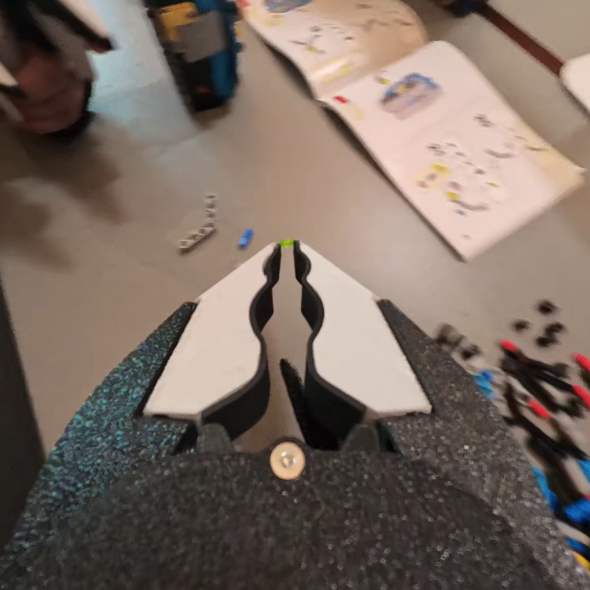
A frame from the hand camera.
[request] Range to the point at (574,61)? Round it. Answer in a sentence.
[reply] As far as I can tell, the point at (574,61) is 0.26 metres from the camera.
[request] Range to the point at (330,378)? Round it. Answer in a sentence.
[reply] As far as I can tell, the point at (330,378) is 0.07 metres from the camera.
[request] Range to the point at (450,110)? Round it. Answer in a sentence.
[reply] As far as I can tell, the point at (450,110) is 0.24 metres from the camera.
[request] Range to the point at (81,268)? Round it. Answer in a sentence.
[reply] As far as I can tell, the point at (81,268) is 0.21 metres from the camera.
